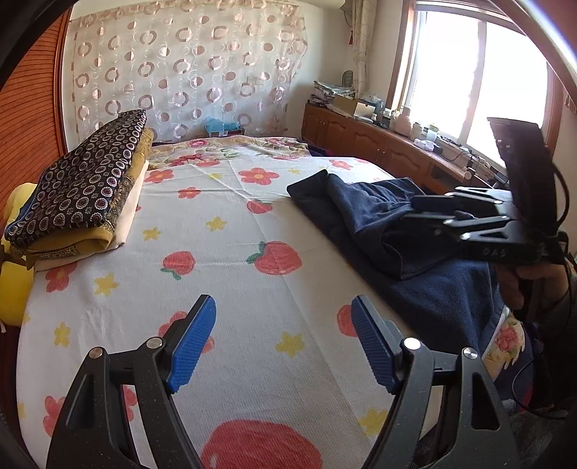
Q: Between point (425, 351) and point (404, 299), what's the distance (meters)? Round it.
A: 0.12 meters
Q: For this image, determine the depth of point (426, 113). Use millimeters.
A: 1360 millimeters
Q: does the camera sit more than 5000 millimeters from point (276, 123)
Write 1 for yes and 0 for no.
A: 0
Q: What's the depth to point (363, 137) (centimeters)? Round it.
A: 147 centimeters
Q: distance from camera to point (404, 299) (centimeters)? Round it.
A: 17 centimeters
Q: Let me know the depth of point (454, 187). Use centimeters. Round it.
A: 95 centimeters
